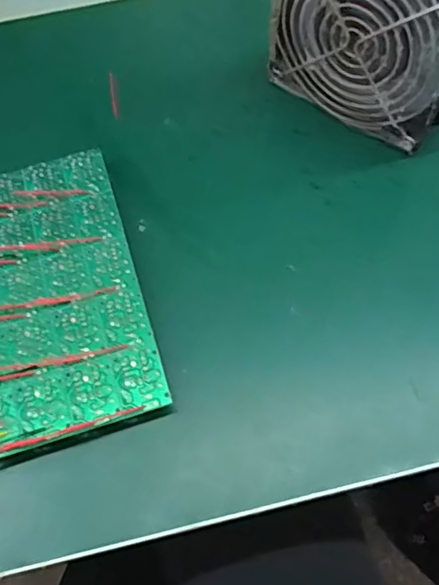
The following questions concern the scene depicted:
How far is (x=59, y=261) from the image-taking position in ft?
1.024

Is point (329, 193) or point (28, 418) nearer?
point (28, 418)

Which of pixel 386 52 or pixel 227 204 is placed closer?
pixel 386 52

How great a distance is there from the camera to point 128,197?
338 mm

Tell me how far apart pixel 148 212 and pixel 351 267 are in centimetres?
15.1

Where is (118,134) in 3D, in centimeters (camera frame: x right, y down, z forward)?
(-6.9, -10.8, 36.6)

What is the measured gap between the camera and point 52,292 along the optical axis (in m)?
0.304

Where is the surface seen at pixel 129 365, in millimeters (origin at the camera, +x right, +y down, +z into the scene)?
(-47, 38, 284)

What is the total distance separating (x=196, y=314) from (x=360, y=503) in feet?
2.386

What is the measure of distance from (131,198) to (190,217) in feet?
0.135

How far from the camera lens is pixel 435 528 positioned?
0.868 m

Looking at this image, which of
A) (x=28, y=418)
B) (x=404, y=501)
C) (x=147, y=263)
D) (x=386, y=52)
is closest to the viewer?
(x=28, y=418)

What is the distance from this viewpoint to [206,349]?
0.412 meters

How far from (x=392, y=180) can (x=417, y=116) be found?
45 mm

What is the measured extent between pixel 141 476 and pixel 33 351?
185mm

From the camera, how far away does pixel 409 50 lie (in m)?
0.301

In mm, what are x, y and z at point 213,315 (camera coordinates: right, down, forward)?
(-5, 17, 399)

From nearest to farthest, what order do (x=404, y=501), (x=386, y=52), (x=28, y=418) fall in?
(x=28, y=418) < (x=386, y=52) < (x=404, y=501)

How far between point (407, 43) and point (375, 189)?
0.095 m

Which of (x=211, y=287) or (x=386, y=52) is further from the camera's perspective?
(x=211, y=287)

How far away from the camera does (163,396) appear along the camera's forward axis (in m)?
0.277

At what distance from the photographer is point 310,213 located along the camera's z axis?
0.374 meters

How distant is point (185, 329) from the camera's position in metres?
0.399
